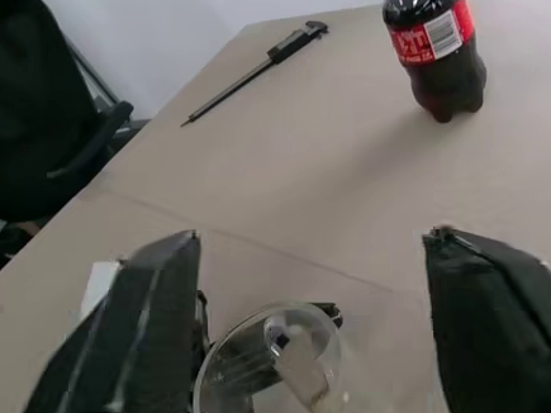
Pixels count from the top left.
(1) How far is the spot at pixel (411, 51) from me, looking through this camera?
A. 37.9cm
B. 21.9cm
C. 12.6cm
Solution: A
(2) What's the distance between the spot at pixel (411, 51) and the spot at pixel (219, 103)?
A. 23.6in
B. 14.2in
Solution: B
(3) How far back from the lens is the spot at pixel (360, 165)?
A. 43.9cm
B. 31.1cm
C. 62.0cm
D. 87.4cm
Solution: A
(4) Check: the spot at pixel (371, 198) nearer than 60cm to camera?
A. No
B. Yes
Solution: B
